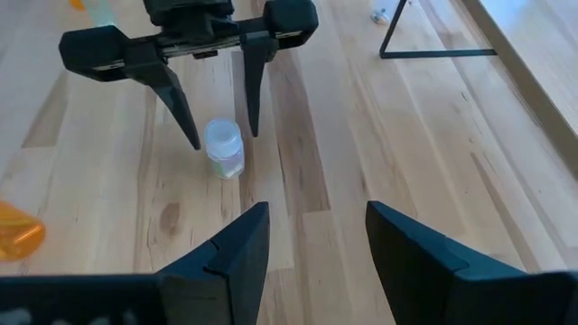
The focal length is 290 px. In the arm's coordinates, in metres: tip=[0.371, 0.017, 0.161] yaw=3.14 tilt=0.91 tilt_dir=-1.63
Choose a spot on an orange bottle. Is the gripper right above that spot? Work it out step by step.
Orange bottle: at (23, 231)
Spot straight below the gripper: (291, 284)
Offset right in the image ≈ -0.223 m
Offset up in the image ≈ 0.035 m
Image right, in the arm's axes = (cos(yaw), sin(yaw)) = (cos(3.14), sin(3.14)) = (-1.000, 0.002)
Image up, in the arm's axes = (-sin(yaw), cos(yaw)) = (-0.002, -1.000)
Move = offset right × image right + offset up × image up = -0.223 × (-1.000, 0.002) + 0.035 × (-0.002, -1.000) = (0.223, -0.035) m
Target = tip + move = (0.371, 0.017) + (0.223, -0.035) = (0.594, -0.018) m
Length of the move = √(0.223² + (-0.035)²) = 0.226 m
Lined up (within 0.02 m)? 0.226 ≥ 0.02, so no
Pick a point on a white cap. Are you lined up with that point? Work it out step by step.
White cap: at (223, 141)
Spot straight below the gripper: (291, 284)
Offset right in the image ≈ -0.063 m
Offset up in the image ≈ 0.105 m
Image right, in the arm's axes = (cos(yaw), sin(yaw)) = (cos(3.14), sin(3.14)) = (-1.000, 0.002)
Image up, in the arm's axes = (-sin(yaw), cos(yaw)) = (-0.002, -1.000)
Move = offset right × image right + offset up × image up = -0.063 × (-1.000, 0.002) + 0.105 × (-0.002, -1.000) = (0.063, -0.105) m
Target = tip + move = (0.371, 0.017) + (0.063, -0.105) = (0.434, -0.088) m
Length of the move = √(0.063² + (-0.105)²) = 0.122 m
Lined up (within 0.02 m)? 0.122 ≥ 0.02, so no
